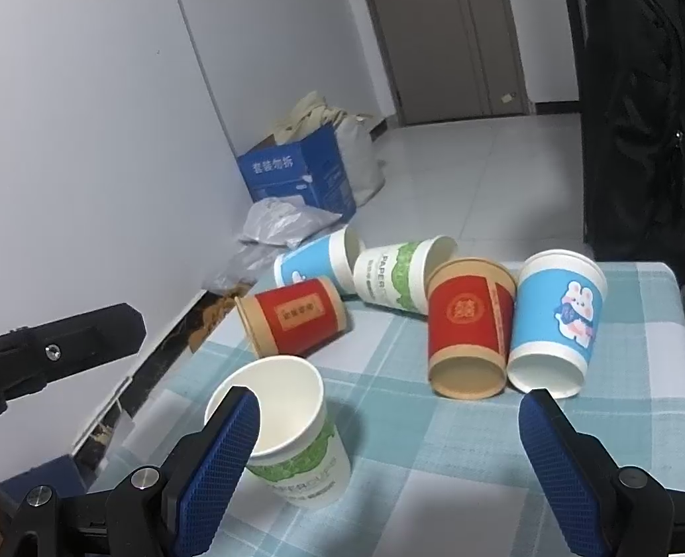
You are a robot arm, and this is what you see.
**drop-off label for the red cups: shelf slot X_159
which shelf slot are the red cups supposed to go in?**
slot X_159

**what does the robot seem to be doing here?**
picking up or sorting paper cups

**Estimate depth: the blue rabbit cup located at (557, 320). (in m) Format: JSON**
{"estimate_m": 0.22}

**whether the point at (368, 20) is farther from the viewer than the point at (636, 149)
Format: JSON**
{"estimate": true}

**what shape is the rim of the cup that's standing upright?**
round

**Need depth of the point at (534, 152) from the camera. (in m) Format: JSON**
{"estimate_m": 1.63}

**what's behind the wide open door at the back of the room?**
the door at the back is actually closed, so you can't see behind it.

